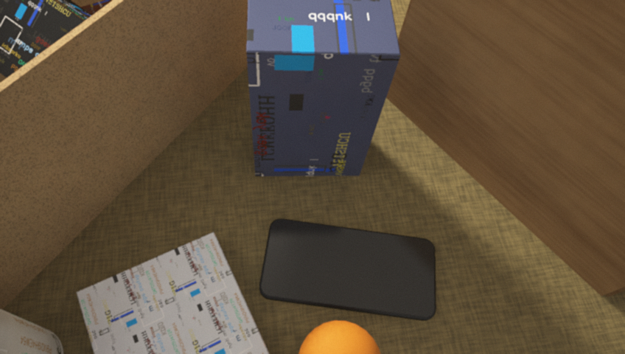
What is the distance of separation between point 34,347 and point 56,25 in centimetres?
24.8

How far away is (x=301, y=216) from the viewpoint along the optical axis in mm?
423

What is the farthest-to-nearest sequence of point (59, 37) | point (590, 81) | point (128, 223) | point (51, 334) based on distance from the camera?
1. point (128, 223)
2. point (59, 37)
3. point (51, 334)
4. point (590, 81)

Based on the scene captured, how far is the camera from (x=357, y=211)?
430 mm

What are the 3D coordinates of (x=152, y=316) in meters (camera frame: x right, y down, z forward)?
(-0.121, 0.106, 0.347)

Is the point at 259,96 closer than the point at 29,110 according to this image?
No

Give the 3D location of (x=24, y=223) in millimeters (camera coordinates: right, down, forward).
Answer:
(-211, 34, 334)

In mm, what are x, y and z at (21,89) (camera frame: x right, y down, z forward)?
(-173, -52, 272)

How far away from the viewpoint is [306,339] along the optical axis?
0.34m

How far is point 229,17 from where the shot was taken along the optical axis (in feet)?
1.39

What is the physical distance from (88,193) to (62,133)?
76 mm

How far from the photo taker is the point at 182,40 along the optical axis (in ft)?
1.25

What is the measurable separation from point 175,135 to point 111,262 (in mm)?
134

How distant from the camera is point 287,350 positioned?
366 millimetres

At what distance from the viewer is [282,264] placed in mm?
391

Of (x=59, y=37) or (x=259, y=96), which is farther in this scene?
(x=59, y=37)

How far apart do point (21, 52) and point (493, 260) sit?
1.464 ft

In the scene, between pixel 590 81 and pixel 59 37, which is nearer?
pixel 590 81

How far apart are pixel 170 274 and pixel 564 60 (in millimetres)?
330

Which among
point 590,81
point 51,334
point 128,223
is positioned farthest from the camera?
point 128,223

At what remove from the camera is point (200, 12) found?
0.38 meters

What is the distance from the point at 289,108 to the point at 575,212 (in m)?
0.25

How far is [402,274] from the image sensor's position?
1.295ft
